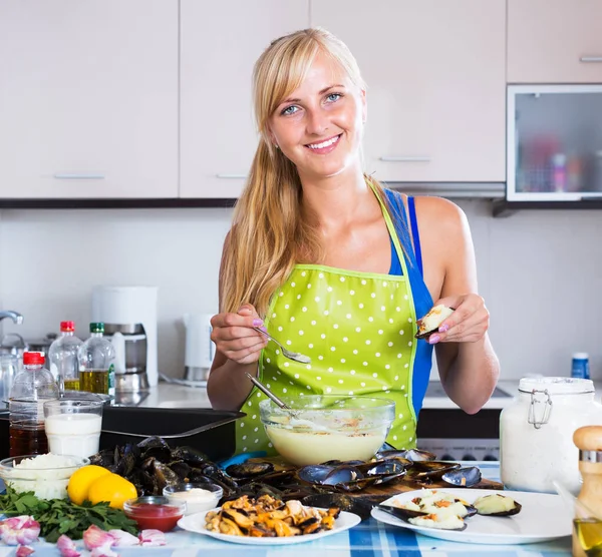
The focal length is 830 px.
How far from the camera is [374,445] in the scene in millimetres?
1272

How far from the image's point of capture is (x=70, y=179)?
2.97m

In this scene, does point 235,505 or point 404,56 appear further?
point 404,56

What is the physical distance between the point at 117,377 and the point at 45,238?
698mm

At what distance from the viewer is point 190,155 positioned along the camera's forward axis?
295cm

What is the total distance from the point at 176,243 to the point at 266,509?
233 cm

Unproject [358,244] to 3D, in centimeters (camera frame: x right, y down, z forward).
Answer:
(13, -7, 179)

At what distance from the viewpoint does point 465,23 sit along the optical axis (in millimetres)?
2904

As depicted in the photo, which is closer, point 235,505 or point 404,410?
point 235,505

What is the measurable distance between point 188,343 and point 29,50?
47.3 inches

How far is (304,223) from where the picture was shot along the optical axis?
1.83 metres

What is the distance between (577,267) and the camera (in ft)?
10.5

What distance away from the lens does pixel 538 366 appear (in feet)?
10.5

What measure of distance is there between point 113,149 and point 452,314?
193 cm

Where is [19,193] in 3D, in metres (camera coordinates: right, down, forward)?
(-1.01, -0.30, 2.97)

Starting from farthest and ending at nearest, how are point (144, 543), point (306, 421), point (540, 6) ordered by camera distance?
1. point (540, 6)
2. point (306, 421)
3. point (144, 543)

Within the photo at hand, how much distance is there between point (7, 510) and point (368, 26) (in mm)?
2286

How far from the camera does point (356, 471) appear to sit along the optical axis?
3.73ft

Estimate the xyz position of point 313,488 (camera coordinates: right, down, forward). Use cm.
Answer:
(2, 28, 111)

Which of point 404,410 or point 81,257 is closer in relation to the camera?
point 404,410

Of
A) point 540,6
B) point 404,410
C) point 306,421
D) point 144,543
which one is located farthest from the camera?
point 540,6

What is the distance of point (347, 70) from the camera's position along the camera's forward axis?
5.42 ft

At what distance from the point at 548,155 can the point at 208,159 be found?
1.21 m
